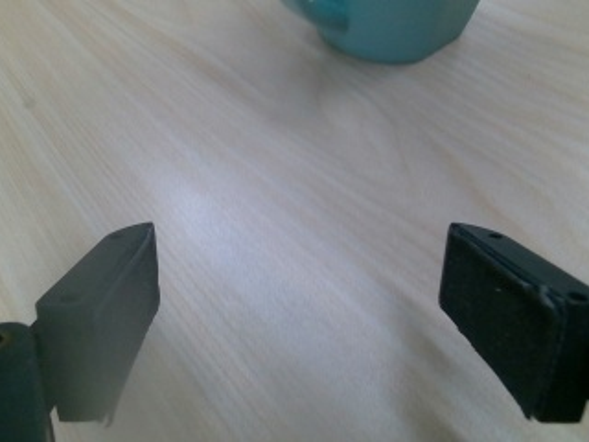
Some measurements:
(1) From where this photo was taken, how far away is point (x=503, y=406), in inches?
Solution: 4 inches
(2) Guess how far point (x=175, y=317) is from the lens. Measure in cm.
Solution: 12 centimeters
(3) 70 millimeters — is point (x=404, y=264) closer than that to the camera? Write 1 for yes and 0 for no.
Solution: 0
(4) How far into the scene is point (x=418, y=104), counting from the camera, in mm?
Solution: 170 millimeters
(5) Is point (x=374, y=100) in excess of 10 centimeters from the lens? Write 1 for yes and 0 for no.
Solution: 1
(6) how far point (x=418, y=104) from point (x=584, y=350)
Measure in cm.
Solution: 12 centimeters
